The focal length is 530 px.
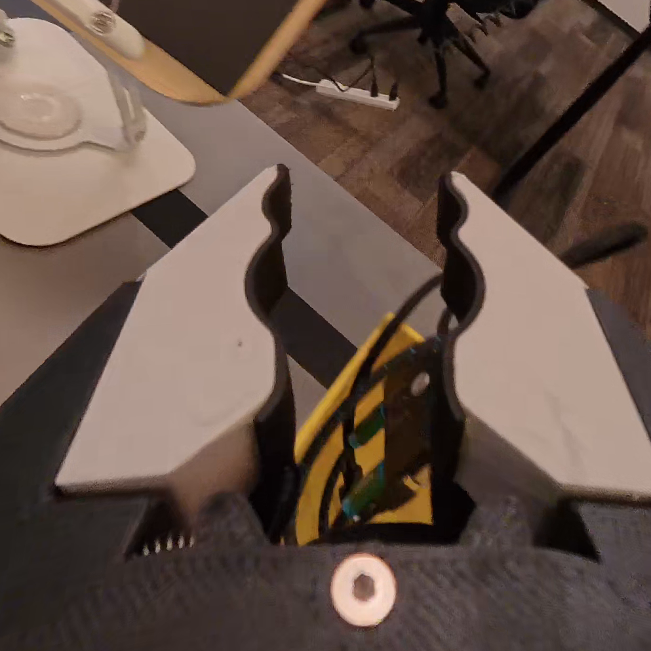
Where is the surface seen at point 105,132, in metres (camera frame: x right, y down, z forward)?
(-0.187, -0.169, 0.441)

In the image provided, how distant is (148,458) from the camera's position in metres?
0.071

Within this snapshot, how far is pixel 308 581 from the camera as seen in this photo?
0.056 metres

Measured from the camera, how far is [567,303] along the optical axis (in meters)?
0.088

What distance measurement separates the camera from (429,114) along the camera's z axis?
1919mm

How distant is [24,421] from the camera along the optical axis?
7.5 cm

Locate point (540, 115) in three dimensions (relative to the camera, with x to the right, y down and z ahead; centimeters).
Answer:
(101.5, -99.7, 227.7)

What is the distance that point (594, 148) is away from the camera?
234.1 centimetres

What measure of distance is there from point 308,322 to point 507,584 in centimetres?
39.2

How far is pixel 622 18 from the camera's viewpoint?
343.7 centimetres

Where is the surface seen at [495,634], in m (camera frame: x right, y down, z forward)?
(0.015, 0.026, 0.052)

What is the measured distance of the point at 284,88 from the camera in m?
1.648

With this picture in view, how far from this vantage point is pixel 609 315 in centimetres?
8.5
